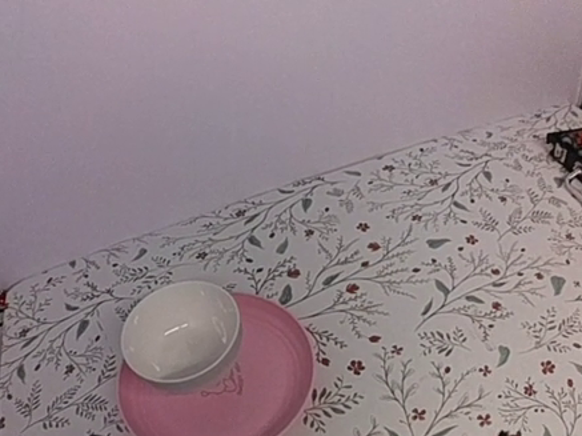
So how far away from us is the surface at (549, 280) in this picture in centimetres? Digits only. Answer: 47.4
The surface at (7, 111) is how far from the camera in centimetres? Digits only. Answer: 45.8
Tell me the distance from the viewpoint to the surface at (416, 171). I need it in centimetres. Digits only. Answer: 67.4
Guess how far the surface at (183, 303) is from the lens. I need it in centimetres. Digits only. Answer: 44.5
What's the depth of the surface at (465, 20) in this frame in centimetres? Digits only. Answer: 63.2
